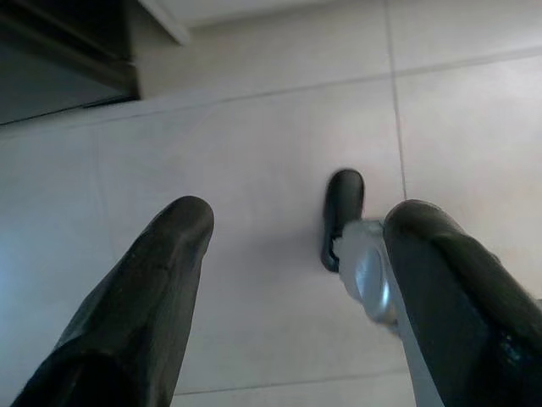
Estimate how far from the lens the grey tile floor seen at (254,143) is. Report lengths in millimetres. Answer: 649 mm, roughly.
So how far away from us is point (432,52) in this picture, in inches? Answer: Roughly 24 in from the viewpoint.
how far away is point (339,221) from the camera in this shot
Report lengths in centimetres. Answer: Close to 63 cm.
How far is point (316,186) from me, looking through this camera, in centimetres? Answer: It's 65 cm away.
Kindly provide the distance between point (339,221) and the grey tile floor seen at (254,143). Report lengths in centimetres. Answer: Estimated: 21 cm.
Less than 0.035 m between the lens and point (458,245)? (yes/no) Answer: No.
